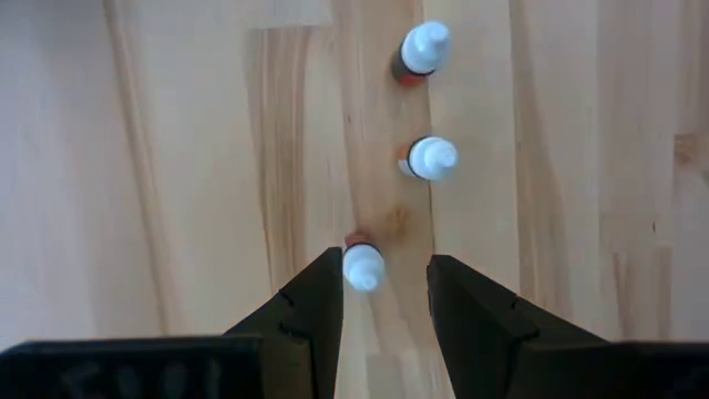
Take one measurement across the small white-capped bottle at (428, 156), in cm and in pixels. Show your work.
Real size ≈ 1.8 cm
Opposite edges: (428, 136), (428, 180)
Size in the image = 180 - 136 = 44 px
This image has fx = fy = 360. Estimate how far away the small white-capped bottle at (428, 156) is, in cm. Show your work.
Depth = focal length * real size / size in the image = 360 * 1.8 / 44 = 14.7 cm
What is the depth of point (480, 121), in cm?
18.0
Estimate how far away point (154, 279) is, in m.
0.172
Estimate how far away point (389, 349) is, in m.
0.189
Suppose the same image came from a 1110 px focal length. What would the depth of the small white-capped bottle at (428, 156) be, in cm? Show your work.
Depth = focal length * real size / size in the image = 1110 * 1.8 / 44 = 45.4 cm
